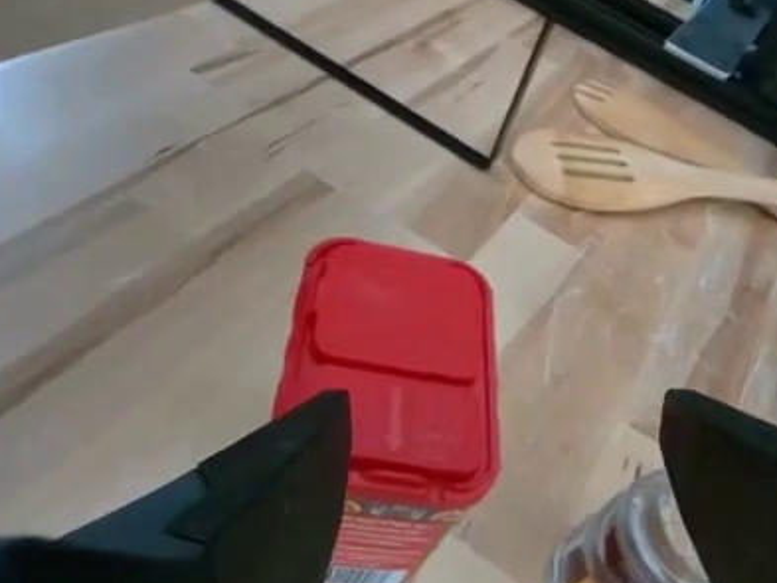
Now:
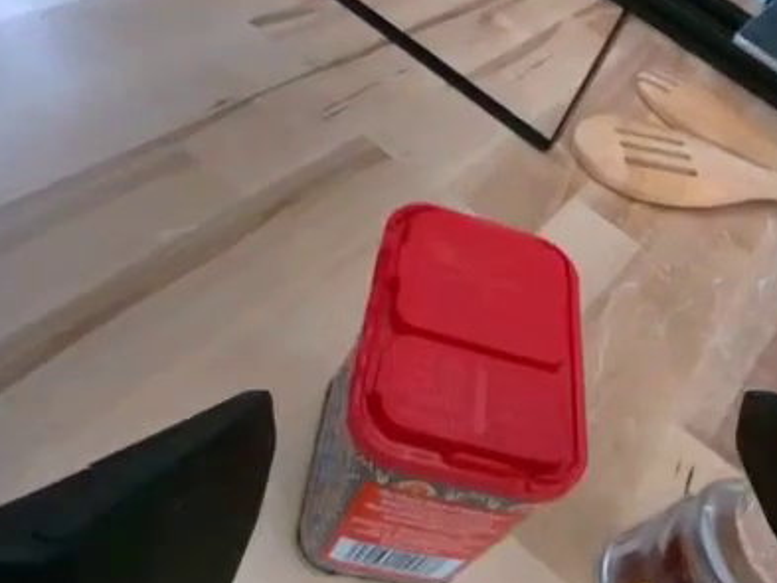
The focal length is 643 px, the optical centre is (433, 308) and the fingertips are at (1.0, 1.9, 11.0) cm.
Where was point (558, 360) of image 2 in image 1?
[473, 375]
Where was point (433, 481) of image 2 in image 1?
[357, 498]
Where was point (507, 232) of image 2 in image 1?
[421, 258]
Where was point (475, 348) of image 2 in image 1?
[391, 371]
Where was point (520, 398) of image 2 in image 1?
[435, 413]
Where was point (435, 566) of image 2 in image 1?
[382, 578]
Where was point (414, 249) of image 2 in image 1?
[330, 283]
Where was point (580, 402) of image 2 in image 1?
[493, 412]
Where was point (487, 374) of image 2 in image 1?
[402, 394]
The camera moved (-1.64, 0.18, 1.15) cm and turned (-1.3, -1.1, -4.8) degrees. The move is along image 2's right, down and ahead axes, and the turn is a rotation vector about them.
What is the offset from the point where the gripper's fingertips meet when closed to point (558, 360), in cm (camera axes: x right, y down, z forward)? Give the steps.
In image 1: (473, 375)
Lens distortion: small
Corrected for the turn = (473, 375) rotated by (1.3, 1.1, 4.8) degrees = (480, 364)
Parallax in x = 480 − 558 = -78 px
Pixels from centre = 480 − 433 = 47 px
Depth = (focal length × move right − pixels from centre × move ahead) ÷ parallax = (643 × (-1.64) − 47 × 1.15) ÷ (-78) = (-1054.52 − 54.05) ÷ (-78) = -1108.57 ÷ (-78) = 14.2 cm
Right of the camera = (x − centre x) × depth ÷ focal length = (558 − 433) × 14.2 ÷ 643 = 2.8 cm
Down from the camera = (y − centre y) × depth ÷ focal length = (360 − 308) × 14.2 ÷ 643 = 1.1 cm
Offset = (right, down, depth) − fingertips = (2.8, 1.1, 14.2) − (1.0, 1.9, 11.0) = (1.8, -0.8, 3.2) cm
Between the fingers? no
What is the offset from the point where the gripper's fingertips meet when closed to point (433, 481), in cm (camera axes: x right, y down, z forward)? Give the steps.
In image 1: (357, 498)
Lens distortion: small
Corrected for the turn = (357, 498) rotated by (1.3, 1.1, 4.8) degrees = (355, 475)
Parallax in x = 355 − 433 = -78 px
Pixels from centre = 355 − 433 = -78 px
Depth = (focal length × move right − pixels from centre × move ahead) ÷ parallax = (643 × (-1.64) − (-78) × 1.15) ÷ (-78) = (-1054.52 − (-89.7)) ÷ (-78) = -964.82 ÷ (-78) = 12.4 cm
Right of the camera = (x − centre x) × depth ÷ focal length = (433 − 433) × 12.4 ÷ 643 = 0.0 cm
Down from the camera = (y − centre y) × depth ÷ focal length = (481 − 308) × 12.4 ÷ 643 = 3.3 cm
Offset = (right, down, depth) − fingertips = (0.0, 3.3, 12.4) − (1.0, 1.9, 11.0) = (-1.0, 1.4, 1.4) cm
Between the fingers? maybe
